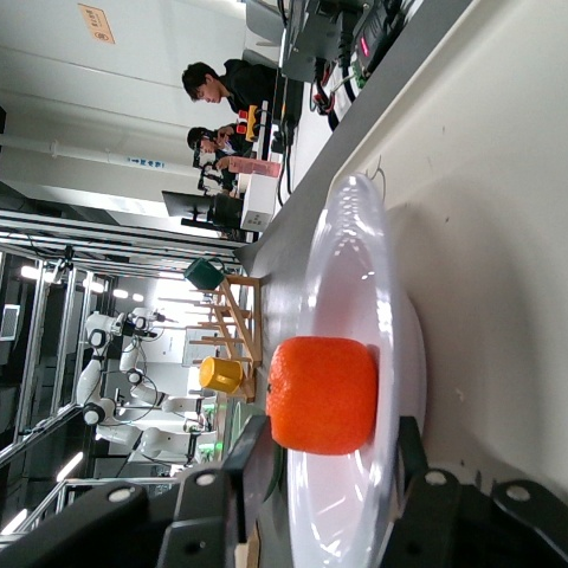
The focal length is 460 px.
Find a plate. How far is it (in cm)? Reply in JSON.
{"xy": [354, 298], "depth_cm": 29.4}
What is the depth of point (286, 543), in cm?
47.1
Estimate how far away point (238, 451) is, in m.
0.134
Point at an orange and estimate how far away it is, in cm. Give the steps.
Location: (322, 378)
Edges: (319, 453), (324, 338)
Apparent size = sqrt((324 - 319)^2 + (453 - 338)^2) = 115 px
True size ≈ 5.9 cm
Depth = focal length * true size / apparent size = 460 * 5.9 / 115 = 23.6 cm
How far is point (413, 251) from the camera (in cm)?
24.0
